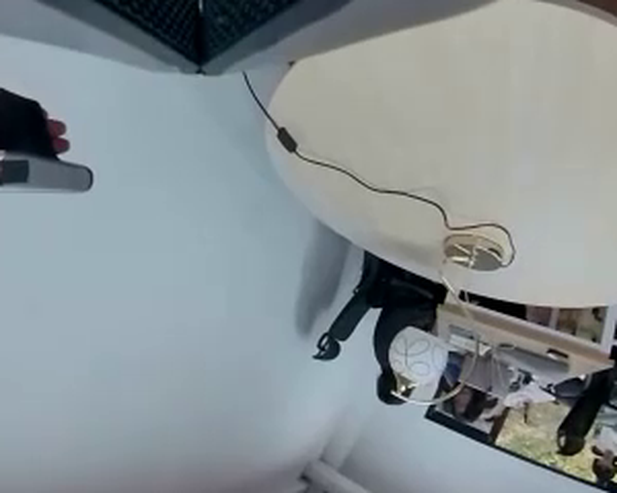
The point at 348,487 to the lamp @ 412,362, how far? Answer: about 341.6 centimeters
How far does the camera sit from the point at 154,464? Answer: about 120.6 centimeters
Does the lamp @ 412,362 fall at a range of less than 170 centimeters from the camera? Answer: yes
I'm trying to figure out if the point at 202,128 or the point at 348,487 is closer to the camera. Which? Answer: the point at 202,128
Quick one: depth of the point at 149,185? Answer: about 83.9 centimeters
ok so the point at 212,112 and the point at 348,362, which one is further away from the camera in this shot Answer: the point at 348,362
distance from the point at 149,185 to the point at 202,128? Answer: about 27.6 centimeters
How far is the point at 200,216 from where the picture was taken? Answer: about 104.4 centimeters
